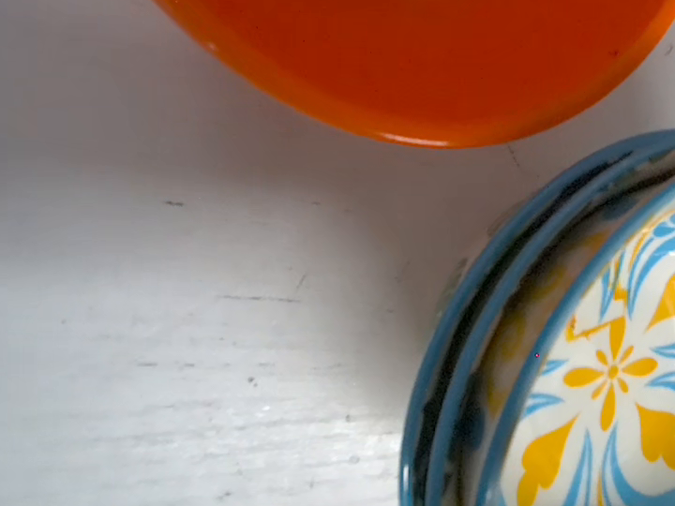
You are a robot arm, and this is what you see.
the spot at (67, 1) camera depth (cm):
14
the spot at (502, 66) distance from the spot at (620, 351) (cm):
8
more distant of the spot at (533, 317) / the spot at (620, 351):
spot at (620, 351)
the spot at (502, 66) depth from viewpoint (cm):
11
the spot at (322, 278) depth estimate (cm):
16
